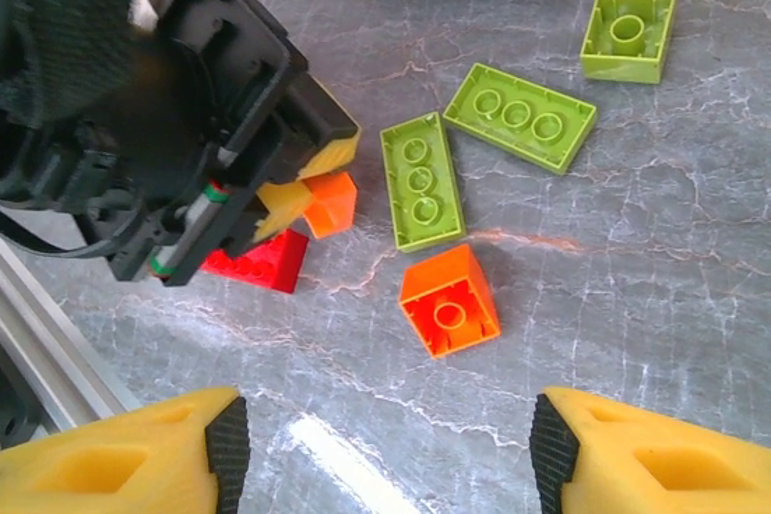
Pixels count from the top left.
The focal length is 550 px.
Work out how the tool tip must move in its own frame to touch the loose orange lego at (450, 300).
1.0 inches to the right / 2.4 inches down / 4.6 inches forward
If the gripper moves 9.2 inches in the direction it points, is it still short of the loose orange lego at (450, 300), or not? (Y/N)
N
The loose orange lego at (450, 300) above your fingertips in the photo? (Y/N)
Y
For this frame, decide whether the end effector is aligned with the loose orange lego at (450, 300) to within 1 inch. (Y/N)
N
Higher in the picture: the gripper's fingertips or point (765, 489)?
the gripper's fingertips
